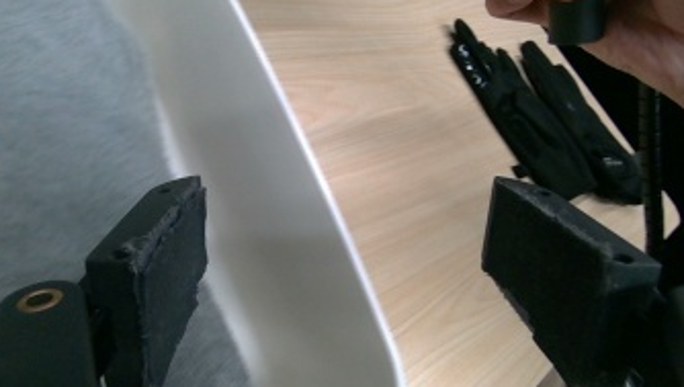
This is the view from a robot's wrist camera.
**Question:** Let me know the depth of the mitten @ (5, 117). Give it in mm.
**Answer:** Roughly 162 mm.

**Question:** What's the depth to the point at (142, 289)? Give it in mm.
**Answer:** Roughly 66 mm.

**Question:** How do the point at (285, 383) and the point at (5, 248) compare, which is closer to the camera?
**Answer:** The point at (5, 248).

**Question:** Tell me which of the point at (523, 179) and the point at (480, 318) sits nearer to the lens.
**Answer:** The point at (480, 318).

**Question:** Checking: how far is the point at (5, 248) from the mitten @ (5, 117)? Give it in mm.
**Answer:** Roughly 51 mm.

**Question:** From where this photo was taken, how far away is the point at (443, 297)? Give it in mm.
**Answer:** Roughly 314 mm.

**Question:** Give me the range from the camera to the point at (644, 68). Give it in mm.
**Answer:** Roughly 220 mm.

